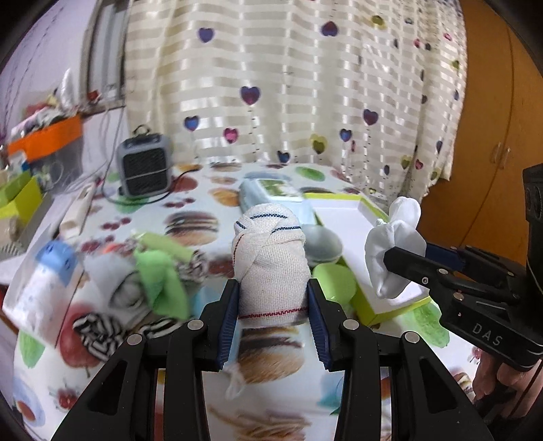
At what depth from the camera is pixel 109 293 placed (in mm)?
162

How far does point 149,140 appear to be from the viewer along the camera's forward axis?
32.8 cm

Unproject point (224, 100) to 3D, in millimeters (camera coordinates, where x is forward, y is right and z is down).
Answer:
(511, -136, -374)

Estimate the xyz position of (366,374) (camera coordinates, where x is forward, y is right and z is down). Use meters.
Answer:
(0.050, 0.030, 0.046)

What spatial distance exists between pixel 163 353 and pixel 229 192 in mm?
411

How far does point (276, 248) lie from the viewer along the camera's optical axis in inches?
4.38

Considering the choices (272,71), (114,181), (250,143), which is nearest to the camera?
(114,181)

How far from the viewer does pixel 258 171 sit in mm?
563

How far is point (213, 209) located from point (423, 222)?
3.424ft

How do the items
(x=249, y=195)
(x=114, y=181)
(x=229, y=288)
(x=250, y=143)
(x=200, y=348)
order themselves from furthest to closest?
(x=250, y=143) > (x=114, y=181) > (x=249, y=195) > (x=229, y=288) > (x=200, y=348)

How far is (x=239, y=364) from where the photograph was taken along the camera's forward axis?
0.178 m

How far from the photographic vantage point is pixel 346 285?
20.2 centimetres

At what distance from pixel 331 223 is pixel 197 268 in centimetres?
27.0

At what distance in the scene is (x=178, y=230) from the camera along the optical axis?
32.7 cm

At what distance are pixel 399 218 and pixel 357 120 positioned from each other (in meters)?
0.674

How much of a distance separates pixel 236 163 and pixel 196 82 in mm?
276

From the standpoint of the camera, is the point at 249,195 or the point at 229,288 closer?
the point at 229,288

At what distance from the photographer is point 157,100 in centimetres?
44.1

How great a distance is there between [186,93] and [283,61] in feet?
0.946

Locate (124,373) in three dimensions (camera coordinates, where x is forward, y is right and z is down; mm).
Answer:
(48, -53, 52)

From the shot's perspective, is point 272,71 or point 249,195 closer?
point 249,195

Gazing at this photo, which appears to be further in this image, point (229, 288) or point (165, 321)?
point (165, 321)

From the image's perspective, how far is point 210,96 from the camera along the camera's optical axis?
48.4 centimetres
